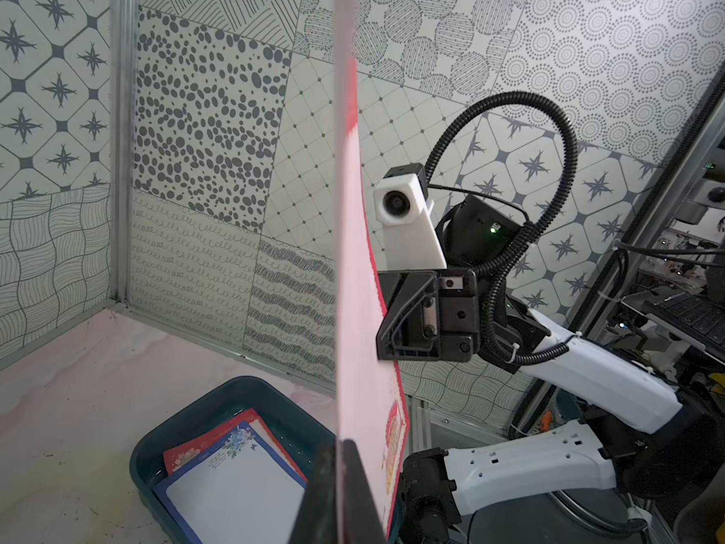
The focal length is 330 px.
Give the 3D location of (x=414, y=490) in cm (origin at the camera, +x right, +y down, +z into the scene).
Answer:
(6.8, 27.9, 46.5)

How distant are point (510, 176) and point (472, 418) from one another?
52.5cm

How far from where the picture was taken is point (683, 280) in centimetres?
64.7

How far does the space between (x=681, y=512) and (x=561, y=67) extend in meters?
1.196

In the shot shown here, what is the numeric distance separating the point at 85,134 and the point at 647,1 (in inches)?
37.87

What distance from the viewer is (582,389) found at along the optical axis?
1.269 ft

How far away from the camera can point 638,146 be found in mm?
593

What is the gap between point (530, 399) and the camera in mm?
762

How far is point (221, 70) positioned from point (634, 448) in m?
0.826

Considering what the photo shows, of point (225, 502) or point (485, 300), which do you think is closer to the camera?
point (485, 300)

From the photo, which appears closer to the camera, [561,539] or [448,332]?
[448,332]

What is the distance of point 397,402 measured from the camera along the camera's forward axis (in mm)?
226

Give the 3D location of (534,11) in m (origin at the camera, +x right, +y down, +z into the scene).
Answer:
(0.262, -0.376, 0.537)

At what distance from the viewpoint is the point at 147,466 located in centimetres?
45.7

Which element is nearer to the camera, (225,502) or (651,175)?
(225,502)

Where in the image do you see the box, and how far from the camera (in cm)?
(156, 446), 47.3 cm

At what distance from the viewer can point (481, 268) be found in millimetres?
325

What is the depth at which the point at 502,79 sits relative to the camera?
574 mm
